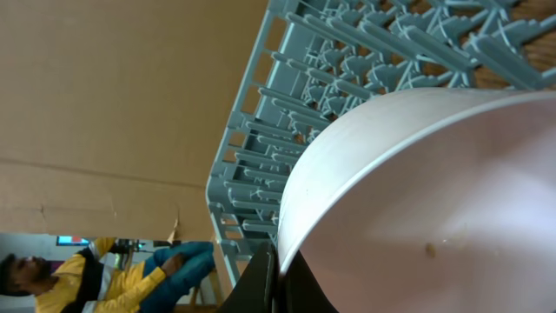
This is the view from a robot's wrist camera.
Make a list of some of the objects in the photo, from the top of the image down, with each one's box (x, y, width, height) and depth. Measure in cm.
- gray plastic dish rack: [207, 0, 349, 285]; 48.7 cm
- cardboard box: [0, 0, 267, 240]; 48.0 cm

